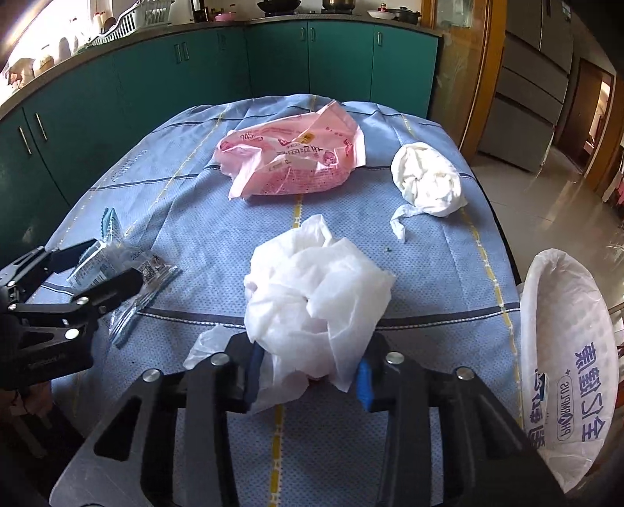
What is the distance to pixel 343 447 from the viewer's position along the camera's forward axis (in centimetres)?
9.0

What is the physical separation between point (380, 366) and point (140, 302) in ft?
0.523

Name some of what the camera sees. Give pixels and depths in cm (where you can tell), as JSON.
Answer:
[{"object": "white-lined trash bin", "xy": [569, 350]}, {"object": "crumpled white tissue wad", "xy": [315, 296], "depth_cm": 8.7}, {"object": "pink plastic bag", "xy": [293, 155], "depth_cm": 18.4}]

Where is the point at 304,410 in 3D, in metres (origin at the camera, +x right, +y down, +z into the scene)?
(-0.002, 0.080, 0.103)

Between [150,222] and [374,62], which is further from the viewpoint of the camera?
[374,62]

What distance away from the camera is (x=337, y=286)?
8.9cm

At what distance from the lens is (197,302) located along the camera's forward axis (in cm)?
14.3

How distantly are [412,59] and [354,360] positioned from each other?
1.741m

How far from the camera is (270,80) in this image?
135.7 centimetres

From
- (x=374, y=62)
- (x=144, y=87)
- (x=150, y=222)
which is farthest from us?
(x=374, y=62)

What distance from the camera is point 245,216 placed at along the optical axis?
19.2 centimetres

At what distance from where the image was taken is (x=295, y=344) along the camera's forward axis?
8.3cm

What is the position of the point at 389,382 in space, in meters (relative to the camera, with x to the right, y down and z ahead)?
(0.027, 0.043, 0.069)

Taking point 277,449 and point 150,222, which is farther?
point 150,222

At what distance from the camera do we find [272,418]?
10.0 cm

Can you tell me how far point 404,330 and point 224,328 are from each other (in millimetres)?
106

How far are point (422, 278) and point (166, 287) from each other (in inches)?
7.10

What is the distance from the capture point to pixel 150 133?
0.339 m
